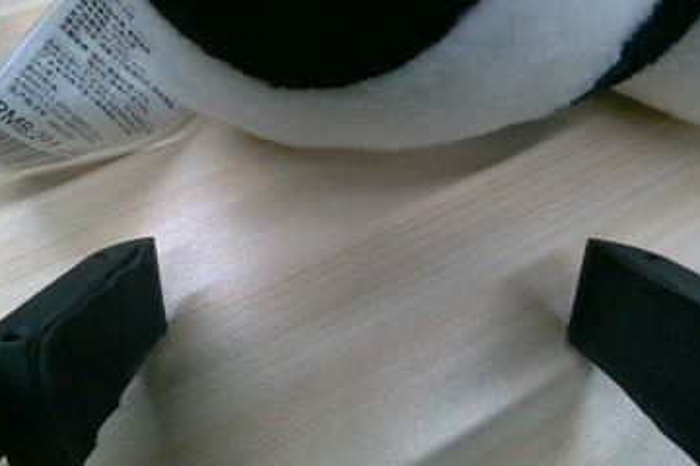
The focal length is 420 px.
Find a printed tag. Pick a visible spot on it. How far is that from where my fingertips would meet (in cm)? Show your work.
Where the fingertips would meet: pixel (364, 261), depth ≈ 11.4 cm
Printed tag: pixel (72, 101), depth ≈ 9.3 cm
Ahead = object depth - fingertip depth = 9.3 - 11.4 = -2.1 cm
Right of the fingertips ≈ -6.6 cm
Down from the fingertips ≈ -3.7 cm
Total distance = sqrt(ahead^2 + right^2 + down^2) = sqrt((-2.1)^2 + (-6.6)^2 + (-3.7)^2) = 7.9 cm
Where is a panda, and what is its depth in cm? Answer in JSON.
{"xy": [382, 74], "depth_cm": 6.0}
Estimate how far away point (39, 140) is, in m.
0.094
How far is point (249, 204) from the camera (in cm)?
11.2
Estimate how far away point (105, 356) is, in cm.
6.7
